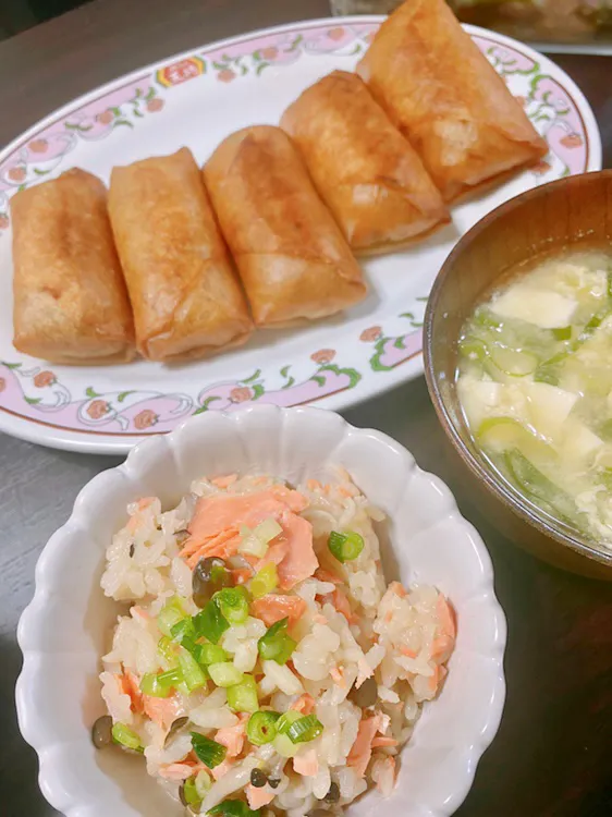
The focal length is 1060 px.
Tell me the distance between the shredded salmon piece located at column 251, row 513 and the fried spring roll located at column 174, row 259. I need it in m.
Around 0.168 m.
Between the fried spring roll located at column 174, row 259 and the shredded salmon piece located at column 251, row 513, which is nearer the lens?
The shredded salmon piece.
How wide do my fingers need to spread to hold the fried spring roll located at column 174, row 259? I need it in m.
Around 0.043 m.
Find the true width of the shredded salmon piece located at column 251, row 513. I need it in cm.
Around 2.3 cm.
